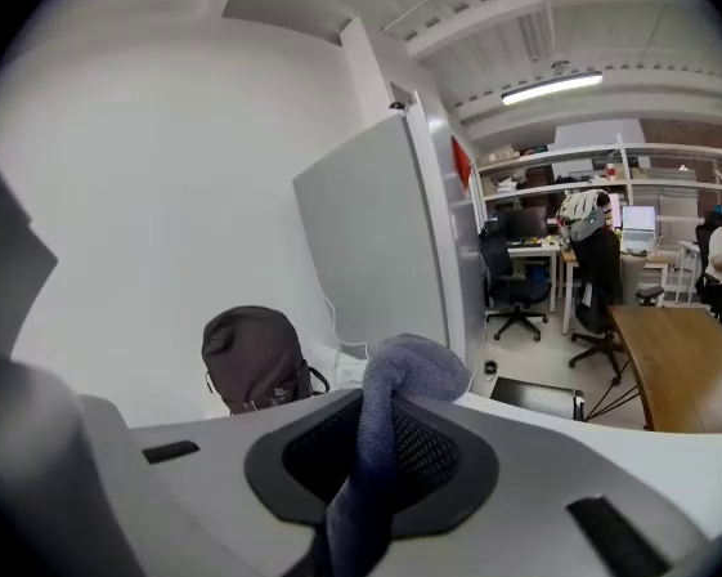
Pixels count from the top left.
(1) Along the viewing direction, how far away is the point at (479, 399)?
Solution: The point at (479, 399) sits about 16.6 centimetres away.
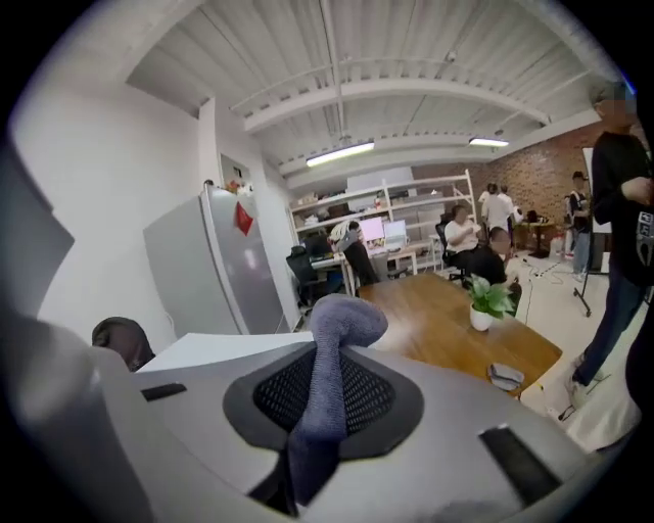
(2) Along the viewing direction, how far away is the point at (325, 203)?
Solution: The point at (325, 203) sits about 305.5 centimetres away.
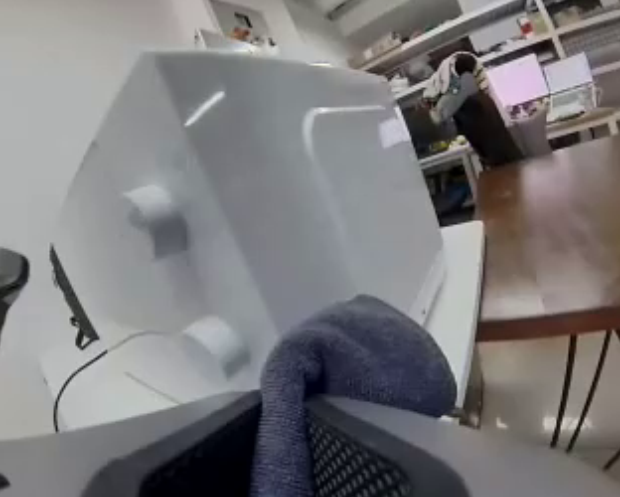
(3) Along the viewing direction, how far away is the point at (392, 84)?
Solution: The point at (392, 84) sits about 295.1 centimetres away.
